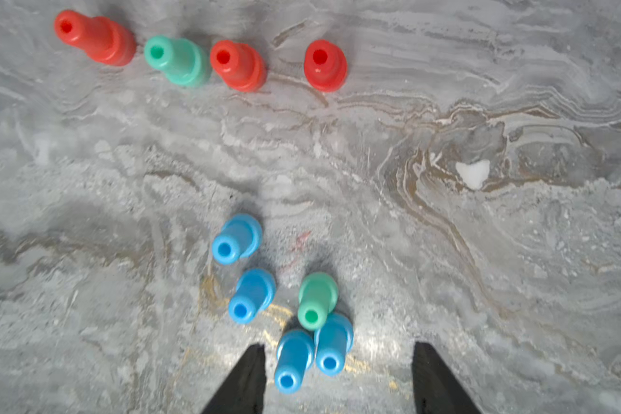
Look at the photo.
From the fingertips, how far forward (along the gripper axis) is the red cap at [101, 37]? Measure in cm. Number only. 14.4
In the tool frame, what's the up-or-down component of the offset to the red cap at [101, 37] from the tool axis? Measure in cm. up by 7.3
Left/right offset of the red cap at [101, 37] with respect to the end effector? Measure in cm. left by 14.5
